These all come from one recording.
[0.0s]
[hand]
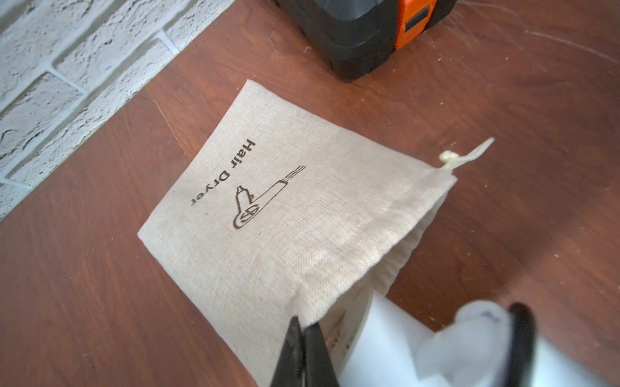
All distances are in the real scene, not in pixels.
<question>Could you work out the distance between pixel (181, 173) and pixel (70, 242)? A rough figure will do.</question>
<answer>18 cm</answer>
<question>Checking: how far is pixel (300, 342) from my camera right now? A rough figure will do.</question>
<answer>8 cm</answer>
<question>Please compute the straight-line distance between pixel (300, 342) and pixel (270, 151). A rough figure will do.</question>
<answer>19 cm</answer>
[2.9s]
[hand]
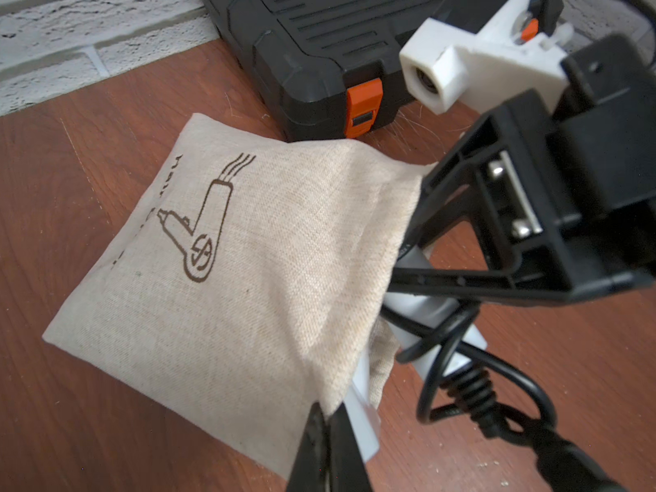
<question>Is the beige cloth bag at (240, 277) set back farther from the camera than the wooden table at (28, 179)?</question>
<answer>no</answer>
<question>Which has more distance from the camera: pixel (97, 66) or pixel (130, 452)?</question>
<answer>pixel (97, 66)</answer>
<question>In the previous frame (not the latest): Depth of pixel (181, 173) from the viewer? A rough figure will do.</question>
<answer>27 cm</answer>
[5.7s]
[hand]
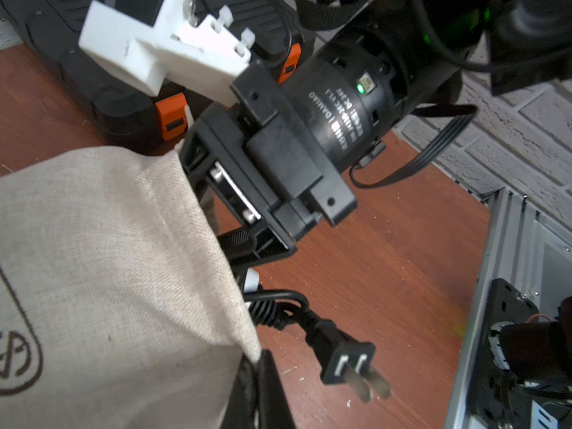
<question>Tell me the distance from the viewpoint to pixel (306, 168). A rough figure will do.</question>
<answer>10 cm</answer>
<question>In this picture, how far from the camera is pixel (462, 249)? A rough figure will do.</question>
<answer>43 cm</answer>
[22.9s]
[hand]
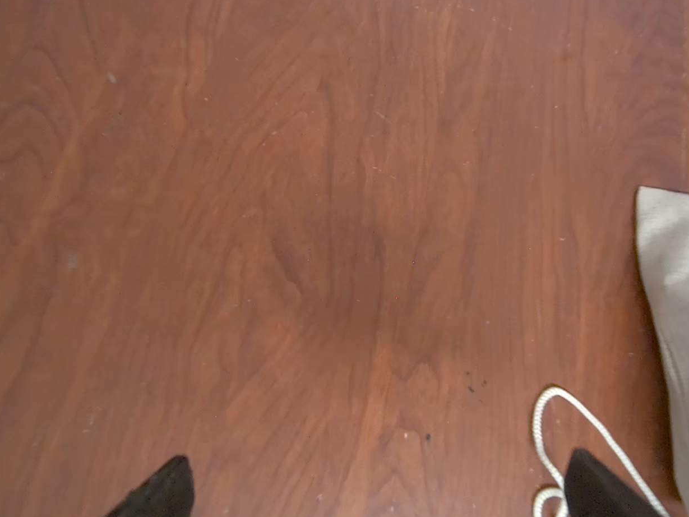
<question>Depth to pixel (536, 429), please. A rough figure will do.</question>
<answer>20 cm</answer>
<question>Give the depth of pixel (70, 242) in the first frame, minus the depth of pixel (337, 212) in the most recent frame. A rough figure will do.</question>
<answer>6 cm</answer>
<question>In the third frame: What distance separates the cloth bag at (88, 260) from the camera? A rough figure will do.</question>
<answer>11 cm</answer>
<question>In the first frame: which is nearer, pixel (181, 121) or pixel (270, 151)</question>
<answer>pixel (270, 151)</answer>
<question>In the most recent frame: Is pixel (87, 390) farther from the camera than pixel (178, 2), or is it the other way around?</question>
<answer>pixel (178, 2)</answer>
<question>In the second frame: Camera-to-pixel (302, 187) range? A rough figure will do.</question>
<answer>14 cm</answer>
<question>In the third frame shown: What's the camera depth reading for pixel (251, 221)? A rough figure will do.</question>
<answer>11 cm</answer>
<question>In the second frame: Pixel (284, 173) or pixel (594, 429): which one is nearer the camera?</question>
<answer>pixel (284, 173)</answer>
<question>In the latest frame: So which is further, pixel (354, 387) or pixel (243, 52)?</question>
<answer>pixel (243, 52)</answer>
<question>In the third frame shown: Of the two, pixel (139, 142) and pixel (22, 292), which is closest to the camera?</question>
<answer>pixel (22, 292)</answer>
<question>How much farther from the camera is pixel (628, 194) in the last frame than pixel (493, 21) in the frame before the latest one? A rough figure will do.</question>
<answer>11 cm</answer>
